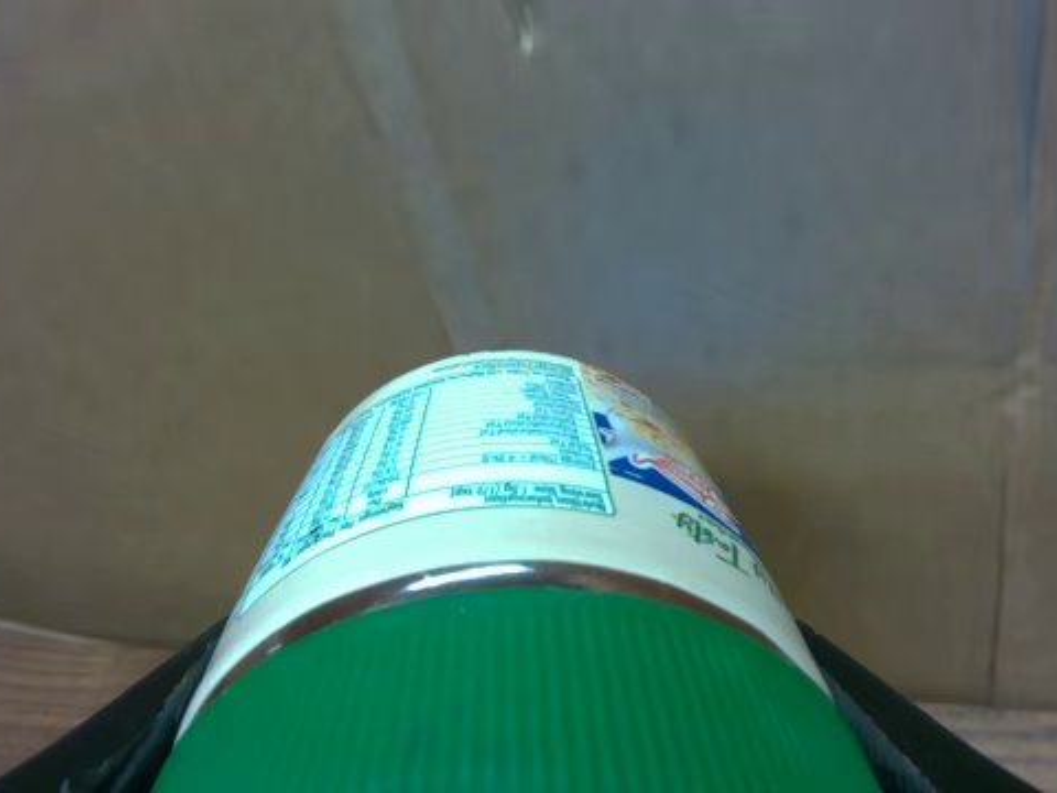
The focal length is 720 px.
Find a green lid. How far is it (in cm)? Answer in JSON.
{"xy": [500, 690], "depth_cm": 5.5}
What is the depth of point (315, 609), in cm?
6.6
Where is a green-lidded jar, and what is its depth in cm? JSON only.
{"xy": [511, 628], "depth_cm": 6.0}
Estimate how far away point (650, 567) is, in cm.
6.8
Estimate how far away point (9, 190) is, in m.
0.219
